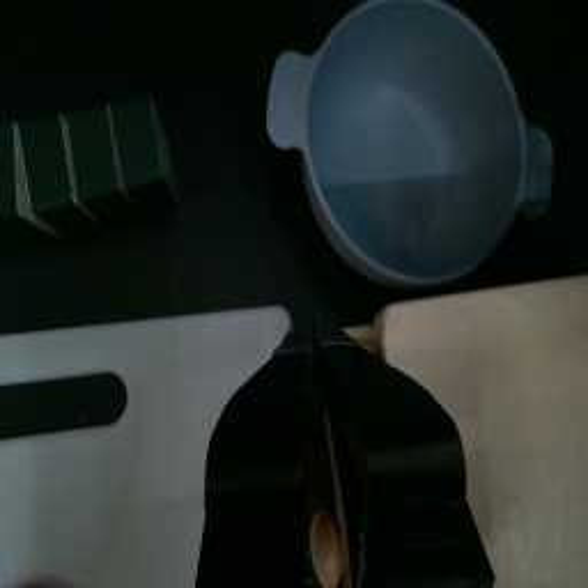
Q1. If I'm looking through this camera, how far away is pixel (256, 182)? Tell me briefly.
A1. 25.5 cm.

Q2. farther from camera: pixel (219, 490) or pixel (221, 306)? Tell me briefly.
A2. pixel (221, 306)

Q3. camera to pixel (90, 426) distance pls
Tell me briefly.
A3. Its depth is about 22.1 cm.

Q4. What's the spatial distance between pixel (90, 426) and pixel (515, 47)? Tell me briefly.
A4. Somewhere around 38.7 cm.

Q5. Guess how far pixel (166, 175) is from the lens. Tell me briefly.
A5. It's roughly 21.9 cm from the lens.

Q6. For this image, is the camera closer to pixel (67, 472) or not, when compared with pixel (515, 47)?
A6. yep

